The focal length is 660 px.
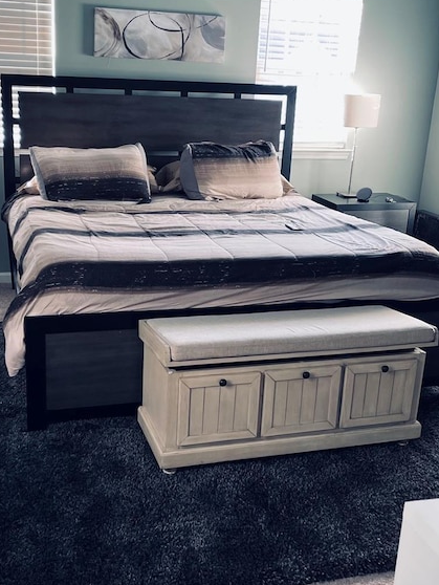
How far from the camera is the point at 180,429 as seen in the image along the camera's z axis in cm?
239

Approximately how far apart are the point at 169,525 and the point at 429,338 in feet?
4.19

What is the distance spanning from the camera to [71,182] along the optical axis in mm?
3800

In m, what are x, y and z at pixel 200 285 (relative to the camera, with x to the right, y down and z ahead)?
(-0.08, -0.03, 2.68)

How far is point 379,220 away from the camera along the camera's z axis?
475 cm

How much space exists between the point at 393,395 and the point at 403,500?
452mm

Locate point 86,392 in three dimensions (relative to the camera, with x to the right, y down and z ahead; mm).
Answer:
(-545, 409, 2672)

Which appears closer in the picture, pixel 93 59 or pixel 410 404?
pixel 410 404

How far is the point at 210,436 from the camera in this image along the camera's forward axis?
2.44m

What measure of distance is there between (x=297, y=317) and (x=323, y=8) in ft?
9.94

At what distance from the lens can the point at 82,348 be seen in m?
2.60

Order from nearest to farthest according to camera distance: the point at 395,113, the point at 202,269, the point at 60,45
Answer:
the point at 202,269 < the point at 60,45 < the point at 395,113

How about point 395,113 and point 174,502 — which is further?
point 395,113

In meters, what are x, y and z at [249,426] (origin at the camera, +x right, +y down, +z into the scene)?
(0.11, 0.50, 2.49)

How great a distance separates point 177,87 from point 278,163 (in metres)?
0.89

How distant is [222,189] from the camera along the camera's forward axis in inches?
161

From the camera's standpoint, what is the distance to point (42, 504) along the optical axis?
2.18m

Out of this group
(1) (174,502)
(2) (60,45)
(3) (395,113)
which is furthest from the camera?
(3) (395,113)

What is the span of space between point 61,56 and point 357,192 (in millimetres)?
2296

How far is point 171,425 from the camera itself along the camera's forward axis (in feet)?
7.81

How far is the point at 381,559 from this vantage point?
6.69ft

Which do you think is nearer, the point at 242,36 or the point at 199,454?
the point at 199,454

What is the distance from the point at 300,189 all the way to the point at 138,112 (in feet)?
4.68
